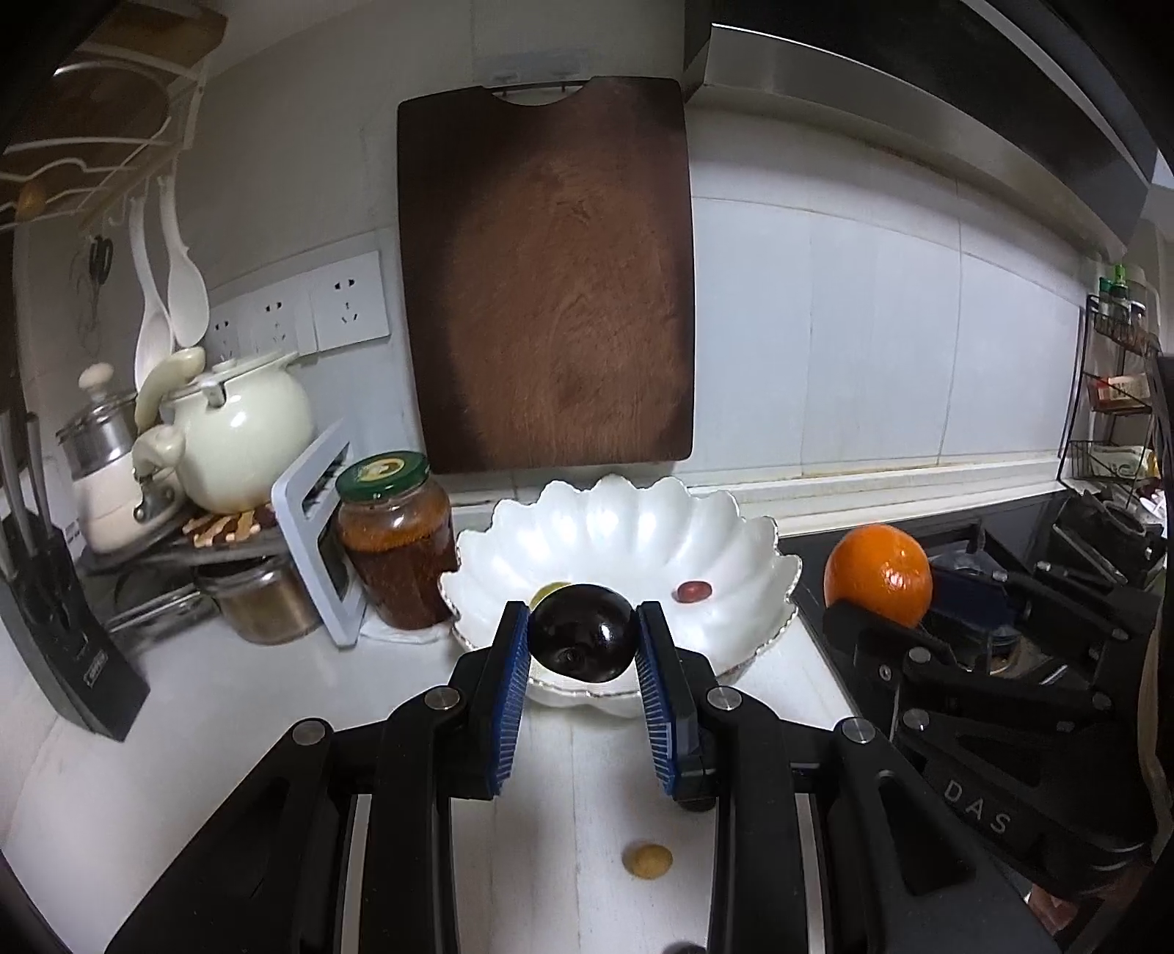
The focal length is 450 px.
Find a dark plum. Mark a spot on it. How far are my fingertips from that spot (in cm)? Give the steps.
Where the fingertips would meet: at (581, 615), depth ≈ 13.1 cm
Dark plum: at (585, 630), depth ≈ 10.9 cm
Forward = object depth - fingertip depth = 10.9 - 13.1 = -2.2 cm
Right of the fingertips ≈ 0.1 cm
Down from the fingertips ≈ -0.2 cm
Straight-line distance = √(forward² + right² + down²) = √((-2.2)² + 0.1² + (-0.2)²) = 2.2 cm
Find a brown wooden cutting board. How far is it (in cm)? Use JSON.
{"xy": [548, 223], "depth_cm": 34.2}
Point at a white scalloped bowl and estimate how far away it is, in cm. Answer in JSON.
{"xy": [613, 534], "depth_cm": 46.4}
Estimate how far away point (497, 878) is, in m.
0.186
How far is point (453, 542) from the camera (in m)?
0.380
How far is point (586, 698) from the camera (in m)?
0.246
